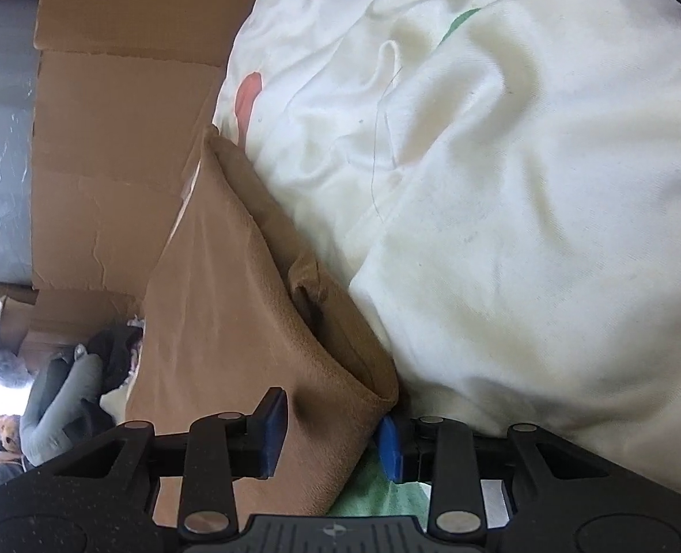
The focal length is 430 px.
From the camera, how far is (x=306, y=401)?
13.6cm

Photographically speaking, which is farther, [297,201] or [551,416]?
[297,201]

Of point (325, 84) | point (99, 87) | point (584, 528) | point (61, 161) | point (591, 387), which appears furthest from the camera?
point (61, 161)

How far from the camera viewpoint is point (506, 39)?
98 mm

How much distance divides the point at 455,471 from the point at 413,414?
0.168 feet

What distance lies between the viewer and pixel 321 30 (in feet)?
0.73

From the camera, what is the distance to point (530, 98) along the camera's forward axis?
97 mm

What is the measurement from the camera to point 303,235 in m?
0.21

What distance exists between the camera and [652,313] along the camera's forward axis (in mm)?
70

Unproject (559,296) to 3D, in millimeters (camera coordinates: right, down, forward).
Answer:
(51, 4, 90)

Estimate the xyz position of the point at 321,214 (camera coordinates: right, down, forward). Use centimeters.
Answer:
(-0.9, -2.9, 20.2)

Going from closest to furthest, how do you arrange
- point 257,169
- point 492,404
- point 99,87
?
1. point 492,404
2. point 257,169
3. point 99,87

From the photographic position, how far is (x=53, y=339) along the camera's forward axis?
0.76m

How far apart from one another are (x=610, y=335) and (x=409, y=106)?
91 millimetres

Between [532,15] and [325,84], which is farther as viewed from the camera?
[325,84]

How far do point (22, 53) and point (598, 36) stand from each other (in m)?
0.64

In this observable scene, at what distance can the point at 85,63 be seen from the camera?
0.34 meters

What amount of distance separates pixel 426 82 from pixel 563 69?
0.04 meters

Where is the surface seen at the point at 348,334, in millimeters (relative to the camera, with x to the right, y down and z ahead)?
(3, 19, 142)

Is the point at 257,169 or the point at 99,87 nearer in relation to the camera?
the point at 257,169

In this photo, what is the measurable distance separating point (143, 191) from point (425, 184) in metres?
0.50

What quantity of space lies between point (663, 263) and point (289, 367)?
0.385ft

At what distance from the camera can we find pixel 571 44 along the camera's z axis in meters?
0.08
